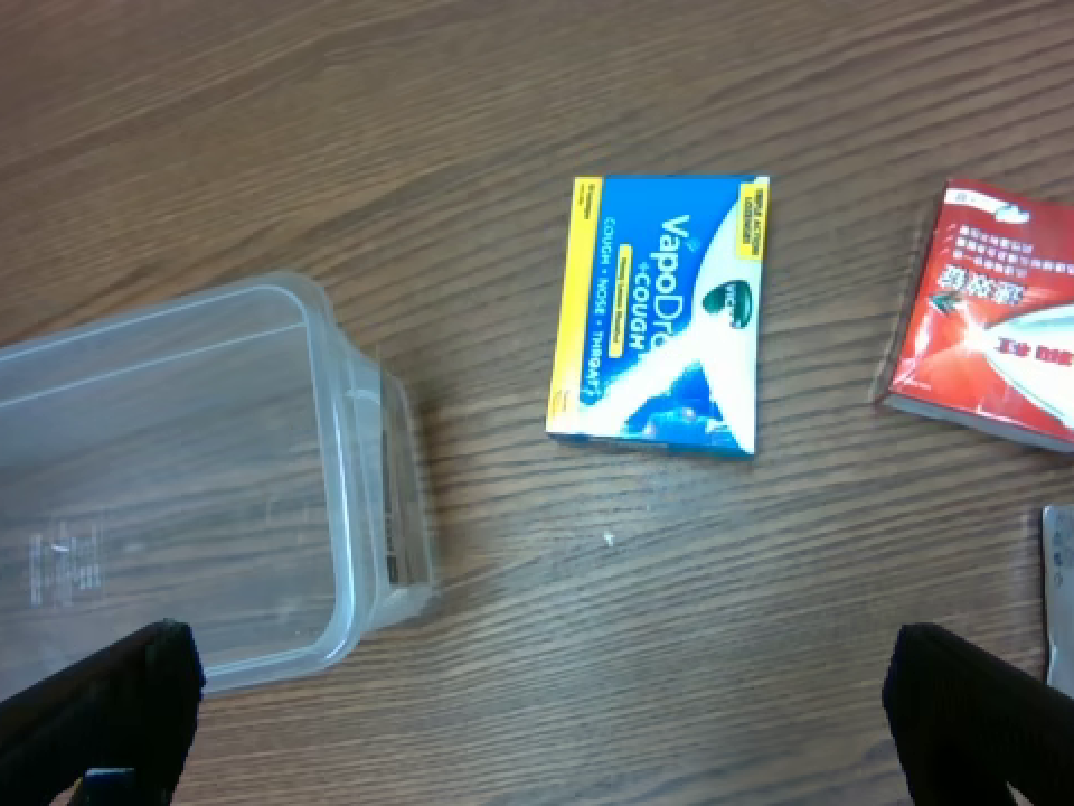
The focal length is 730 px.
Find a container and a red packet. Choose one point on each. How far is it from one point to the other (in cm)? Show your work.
Container: at (168, 457), depth ≈ 35.8 cm
Red packet: at (1023, 305), depth ≈ 25.8 cm
Difference across the image ≈ 36.2 cm
Depth difference = 35.8 − 25.8 = 10.0 cm
Straight-line distance = √(difference across the image² + depth difference²) = √(36.2² + 10.0²) = 37.6 cm
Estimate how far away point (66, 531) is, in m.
0.363
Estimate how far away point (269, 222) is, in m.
0.376
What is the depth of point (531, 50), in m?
0.362
